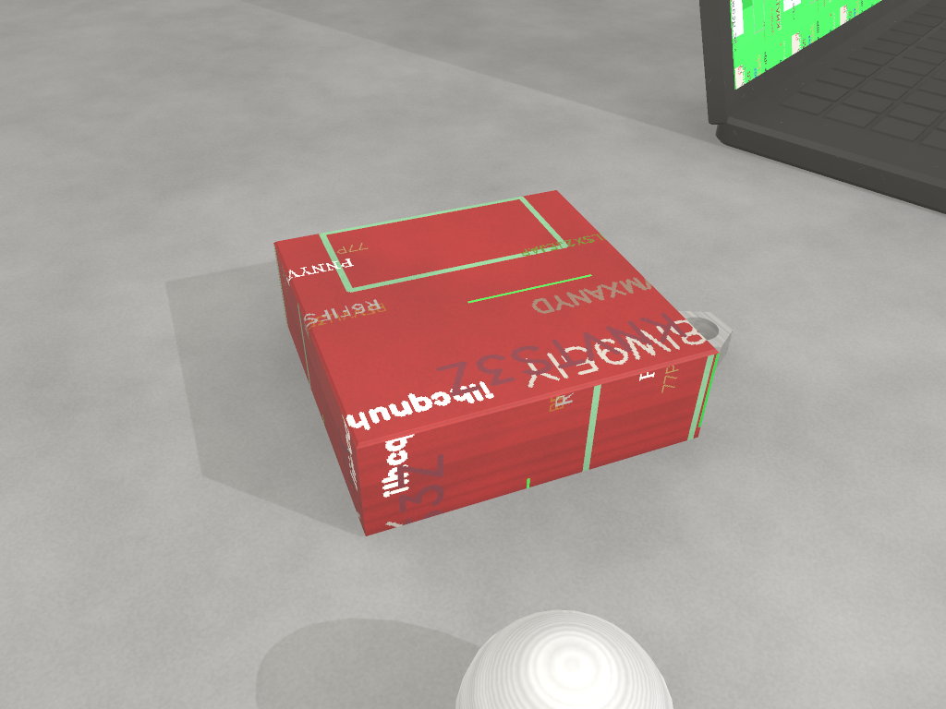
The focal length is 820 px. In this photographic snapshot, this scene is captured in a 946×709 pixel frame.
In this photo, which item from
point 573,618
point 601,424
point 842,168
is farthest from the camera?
point 842,168

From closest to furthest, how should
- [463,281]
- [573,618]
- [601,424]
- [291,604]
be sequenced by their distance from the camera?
1. [573,618]
2. [291,604]
3. [601,424]
4. [463,281]

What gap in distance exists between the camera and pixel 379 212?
29.5 centimetres

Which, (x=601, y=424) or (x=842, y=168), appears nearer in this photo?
(x=601, y=424)

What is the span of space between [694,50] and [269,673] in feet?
1.265

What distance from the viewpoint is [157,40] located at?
1.427ft

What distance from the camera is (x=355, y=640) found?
0.532ft

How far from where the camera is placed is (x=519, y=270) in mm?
214

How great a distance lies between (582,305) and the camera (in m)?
0.202

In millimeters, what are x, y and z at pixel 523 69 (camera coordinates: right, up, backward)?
(25, 141, -407)

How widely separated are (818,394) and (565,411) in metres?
0.082

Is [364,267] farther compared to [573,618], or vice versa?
[364,267]

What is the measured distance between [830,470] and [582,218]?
9.4cm

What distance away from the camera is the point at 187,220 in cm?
28.9

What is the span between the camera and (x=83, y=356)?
0.753 feet

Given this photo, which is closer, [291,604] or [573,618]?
[573,618]

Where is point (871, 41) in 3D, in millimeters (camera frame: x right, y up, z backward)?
(199, 156, -410)

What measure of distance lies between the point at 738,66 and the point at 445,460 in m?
0.238

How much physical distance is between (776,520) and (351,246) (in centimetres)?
12.6

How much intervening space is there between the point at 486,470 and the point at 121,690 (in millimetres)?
83

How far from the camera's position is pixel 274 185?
0.310 metres

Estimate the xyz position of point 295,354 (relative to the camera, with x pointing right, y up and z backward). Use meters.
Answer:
(-0.050, 0.000, -0.232)

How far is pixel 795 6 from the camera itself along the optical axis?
36.2 centimetres
